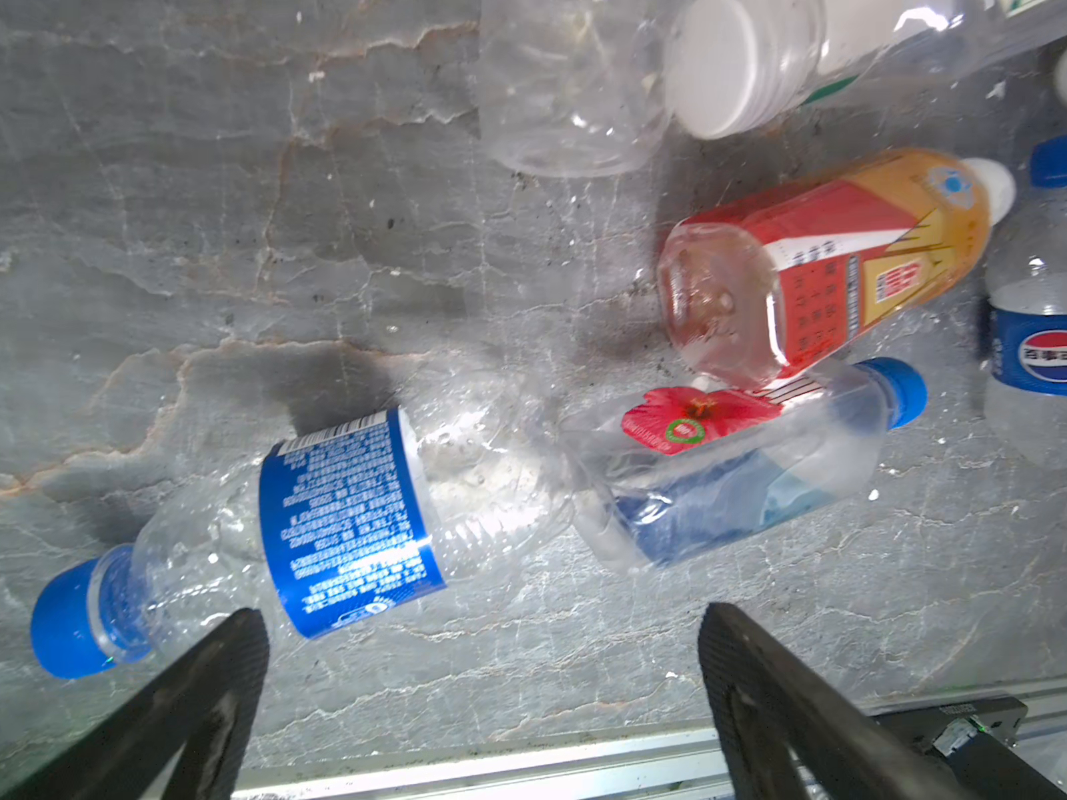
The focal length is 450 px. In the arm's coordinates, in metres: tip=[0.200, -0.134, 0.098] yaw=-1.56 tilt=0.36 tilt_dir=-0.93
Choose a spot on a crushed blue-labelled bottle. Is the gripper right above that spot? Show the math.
Crushed blue-labelled bottle: pixel (697, 468)
Where the gripper would land: (446, 540)
Offset right in the image ≈ 0.085 m
Offset up in the image ≈ 0.009 m
Image right, in the arm's axes = (cos(yaw), sin(yaw)) = (cos(-1.56), sin(-1.56)) = (0.011, -1.000)
Image up, in the arm's axes = (-sin(yaw), cos(yaw)) = (1.000, 0.011)
Move = offset right · image right + offset up · image up = 0.085 · (0.011, -1.000) + 0.009 · (1.000, 0.011) = (0.010, -0.085) m
New position = tip + move = (0.200, -0.134) + (0.010, -0.085) = (0.210, -0.219) m
Distance to move = √(0.010² + (-0.085)²) = 0.086 m
Lined up (within 0.02 m)? 0.086 ≥ 0.02, so no
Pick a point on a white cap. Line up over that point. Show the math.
White cap: pixel (1003, 187)
Where the gripper would land: (446, 540)
Offset right in the image ≈ 0.224 m
Offset up in the image ≈ 0.097 m
Image right, in the arm's axes = (cos(yaw), sin(yaw)) = (cos(-1.56), sin(-1.56)) = (0.011, -1.000)
Image up, in the arm's axes = (-sin(yaw), cos(yaw)) = (1.000, 0.011)
Move = offset right · image right + offset up · image up = 0.224 · (0.011, -1.000) + 0.097 · (1.000, 0.011) = (0.099, -0.223) m
New position = tip + move = (0.200, -0.134) + (0.099, -0.223) = (0.299, -0.357) m
Distance to move = √(0.099² + (-0.223)²) = 0.244 m
Lined up before the move (within 0.02 m)? 0.244 ≥ 0.02, so no
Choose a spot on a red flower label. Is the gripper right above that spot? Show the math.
Red flower label: pixel (683, 418)
Where the gripper would land: (446, 540)
Offset right in the image ≈ 0.091 m
Offset up in the image ≈ 0.020 m
Image right, in the arm's axes = (cos(yaw), sin(yaw)) = (cos(-1.56), sin(-1.56)) = (0.011, -1.000)
Image up, in the arm's axes = (-sin(yaw), cos(yaw)) = (1.000, 0.011)
Move = offset right · image right + offset up · image up = 0.091 · (0.011, -1.000) + 0.020 · (1.000, 0.011) = (0.021, -0.091) m
New position = tip + move = (0.200, -0.134) + (0.021, -0.091) = (0.221, -0.225) m
Distance to move = √(0.021² + (-0.091)²) = 0.093 m
Lined up (within 0.02 m)? 0.093 ≥ 0.02, so no
